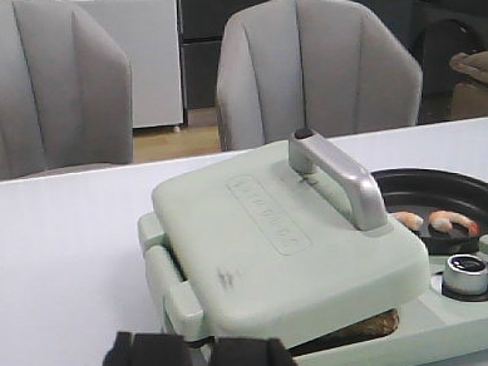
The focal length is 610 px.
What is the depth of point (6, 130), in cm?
168.7
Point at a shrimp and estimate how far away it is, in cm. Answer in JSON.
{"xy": [443, 219], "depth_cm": 59.9}
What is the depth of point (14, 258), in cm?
70.3
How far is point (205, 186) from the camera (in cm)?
58.3
